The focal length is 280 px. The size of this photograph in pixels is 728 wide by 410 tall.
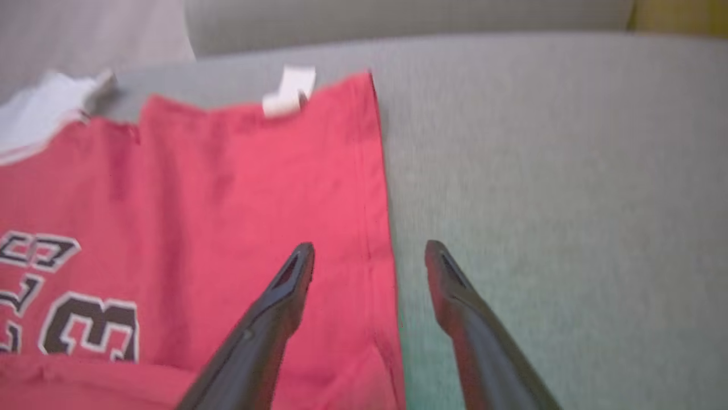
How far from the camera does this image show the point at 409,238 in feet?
0.512

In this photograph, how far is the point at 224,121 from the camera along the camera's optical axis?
0.190m

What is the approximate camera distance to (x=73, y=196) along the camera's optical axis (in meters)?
0.186

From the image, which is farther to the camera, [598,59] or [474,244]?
[598,59]

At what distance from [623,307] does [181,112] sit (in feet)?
0.933

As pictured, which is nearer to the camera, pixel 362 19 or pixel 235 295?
pixel 235 295

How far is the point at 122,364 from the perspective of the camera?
5.20 inches

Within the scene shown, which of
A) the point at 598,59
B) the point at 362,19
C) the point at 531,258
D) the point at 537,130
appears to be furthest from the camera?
the point at 362,19

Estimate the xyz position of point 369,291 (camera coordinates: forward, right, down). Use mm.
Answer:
(142, 2, 32)

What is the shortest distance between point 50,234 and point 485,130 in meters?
0.296

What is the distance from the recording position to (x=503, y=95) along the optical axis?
18.6cm

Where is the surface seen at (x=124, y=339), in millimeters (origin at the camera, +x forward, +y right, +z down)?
(150, -133, 62)

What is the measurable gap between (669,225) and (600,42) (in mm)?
155

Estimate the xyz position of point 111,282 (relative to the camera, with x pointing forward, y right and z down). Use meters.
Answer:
(0.162, -0.151, 0.033)

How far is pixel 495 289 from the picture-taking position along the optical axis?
144 mm

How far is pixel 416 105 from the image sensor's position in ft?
0.624

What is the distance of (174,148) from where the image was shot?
0.584 ft

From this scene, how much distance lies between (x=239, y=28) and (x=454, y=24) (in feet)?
0.810

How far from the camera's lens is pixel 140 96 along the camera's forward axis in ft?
0.764

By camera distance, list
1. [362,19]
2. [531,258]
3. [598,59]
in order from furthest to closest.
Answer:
1. [362,19]
2. [598,59]
3. [531,258]

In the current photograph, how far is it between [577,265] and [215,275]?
7.71 inches

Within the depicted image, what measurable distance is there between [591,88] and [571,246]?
11.9 centimetres

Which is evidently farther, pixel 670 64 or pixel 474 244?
pixel 670 64
